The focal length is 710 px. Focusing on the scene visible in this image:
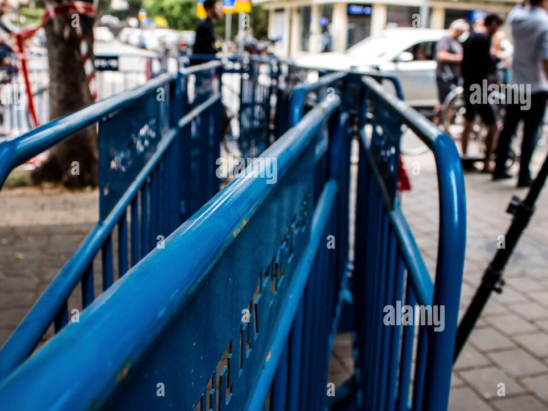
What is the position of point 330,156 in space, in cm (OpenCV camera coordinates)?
(24, -20, 301)

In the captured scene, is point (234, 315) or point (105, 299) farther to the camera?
point (234, 315)

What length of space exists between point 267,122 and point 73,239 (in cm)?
209

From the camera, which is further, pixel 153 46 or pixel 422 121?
pixel 153 46

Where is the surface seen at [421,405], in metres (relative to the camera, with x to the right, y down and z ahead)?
(0.38, 0.51, 1.86)

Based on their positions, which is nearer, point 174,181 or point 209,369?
point 209,369

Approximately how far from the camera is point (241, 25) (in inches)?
458

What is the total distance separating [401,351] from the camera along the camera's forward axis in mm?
2270

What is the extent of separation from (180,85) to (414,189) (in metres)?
4.01

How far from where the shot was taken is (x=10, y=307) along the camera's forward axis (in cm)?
403

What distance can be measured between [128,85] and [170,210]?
11.0m

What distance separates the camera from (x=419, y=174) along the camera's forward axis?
8.62m

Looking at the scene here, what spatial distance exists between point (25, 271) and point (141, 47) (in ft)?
173

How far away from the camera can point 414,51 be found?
12.9m

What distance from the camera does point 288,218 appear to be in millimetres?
1739

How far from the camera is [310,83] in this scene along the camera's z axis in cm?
311

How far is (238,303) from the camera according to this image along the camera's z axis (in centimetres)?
117

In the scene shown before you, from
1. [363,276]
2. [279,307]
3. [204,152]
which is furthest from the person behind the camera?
[204,152]

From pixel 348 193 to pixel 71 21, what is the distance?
4.29m

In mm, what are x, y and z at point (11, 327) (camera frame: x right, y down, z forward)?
(-1411, 654, 3784)

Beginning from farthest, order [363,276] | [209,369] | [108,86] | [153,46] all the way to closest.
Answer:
1. [153,46]
2. [108,86]
3. [363,276]
4. [209,369]

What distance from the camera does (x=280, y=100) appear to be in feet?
19.9

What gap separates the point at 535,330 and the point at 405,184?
1315mm
